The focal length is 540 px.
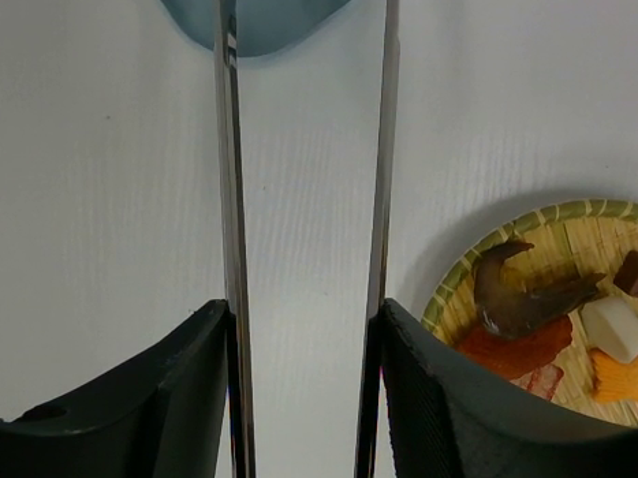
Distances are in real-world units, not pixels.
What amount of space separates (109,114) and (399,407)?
0.220m

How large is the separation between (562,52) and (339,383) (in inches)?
8.28

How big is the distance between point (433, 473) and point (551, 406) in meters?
0.021

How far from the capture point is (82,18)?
0.850ft

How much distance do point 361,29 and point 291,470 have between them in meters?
0.248

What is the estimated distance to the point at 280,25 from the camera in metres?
0.263

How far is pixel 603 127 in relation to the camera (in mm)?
282

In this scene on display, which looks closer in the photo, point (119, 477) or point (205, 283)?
point (119, 477)

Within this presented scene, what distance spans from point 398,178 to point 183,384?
0.680 feet

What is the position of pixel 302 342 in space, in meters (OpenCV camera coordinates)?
(-0.009, 0.057, 0.297)

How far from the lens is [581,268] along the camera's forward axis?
0.283m

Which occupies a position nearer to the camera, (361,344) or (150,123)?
(150,123)

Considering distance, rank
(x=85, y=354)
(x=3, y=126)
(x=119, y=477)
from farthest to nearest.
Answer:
(x=85, y=354) > (x=3, y=126) > (x=119, y=477)

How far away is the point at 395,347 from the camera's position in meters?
0.122

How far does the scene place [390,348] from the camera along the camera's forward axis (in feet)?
0.421

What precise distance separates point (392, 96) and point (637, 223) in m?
0.138

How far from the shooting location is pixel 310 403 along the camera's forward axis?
0.996ft

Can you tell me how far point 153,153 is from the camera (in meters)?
0.273

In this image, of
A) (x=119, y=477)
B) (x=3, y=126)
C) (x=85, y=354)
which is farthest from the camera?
(x=85, y=354)

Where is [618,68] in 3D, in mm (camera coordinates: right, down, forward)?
(153, -87, 277)

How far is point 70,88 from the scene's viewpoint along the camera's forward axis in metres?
0.265

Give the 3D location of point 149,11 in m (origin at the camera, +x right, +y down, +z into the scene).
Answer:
(-0.084, -0.112, 0.260)

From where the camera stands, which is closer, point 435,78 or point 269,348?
point 435,78
